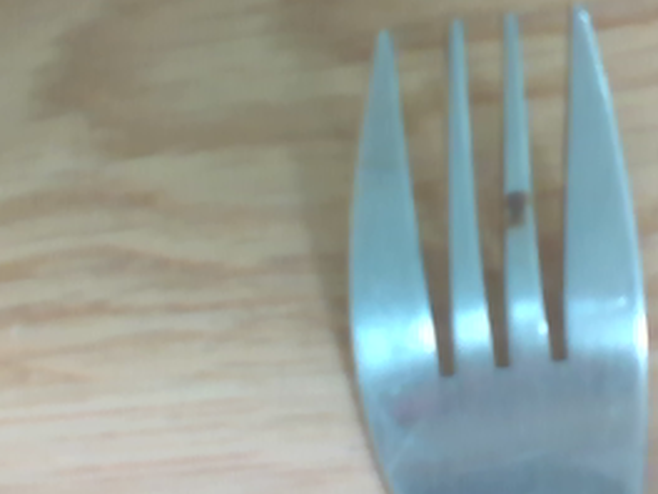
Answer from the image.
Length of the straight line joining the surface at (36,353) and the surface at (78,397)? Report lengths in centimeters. 0.6
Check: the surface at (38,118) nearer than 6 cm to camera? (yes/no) no
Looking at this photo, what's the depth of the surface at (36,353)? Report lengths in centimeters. 14.5
